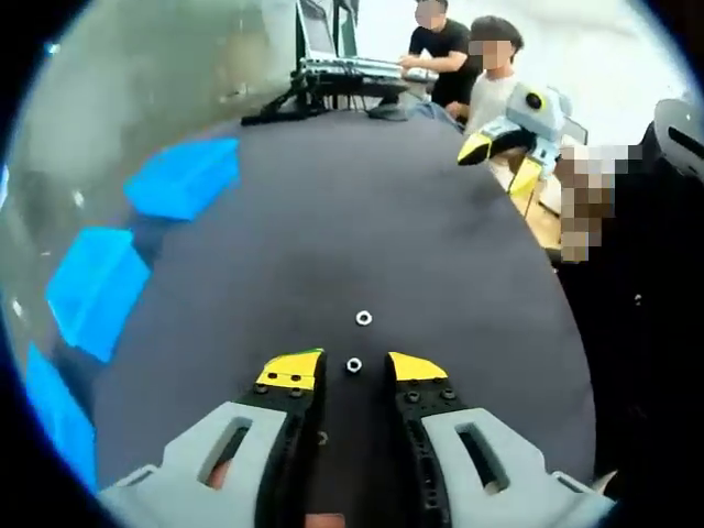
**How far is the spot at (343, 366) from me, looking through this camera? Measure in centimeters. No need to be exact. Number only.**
13

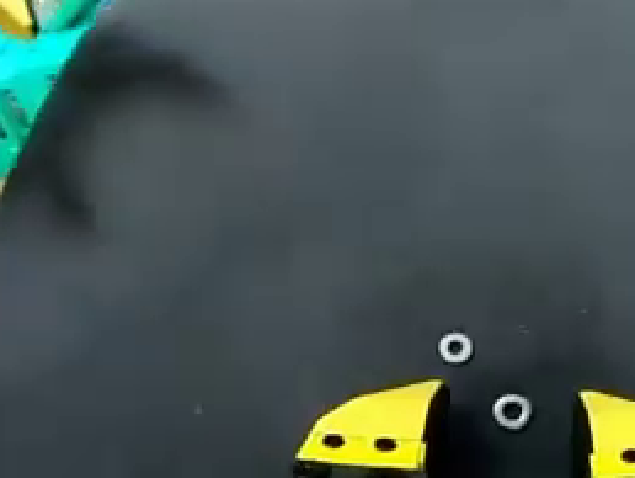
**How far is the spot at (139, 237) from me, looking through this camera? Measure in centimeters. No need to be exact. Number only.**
19

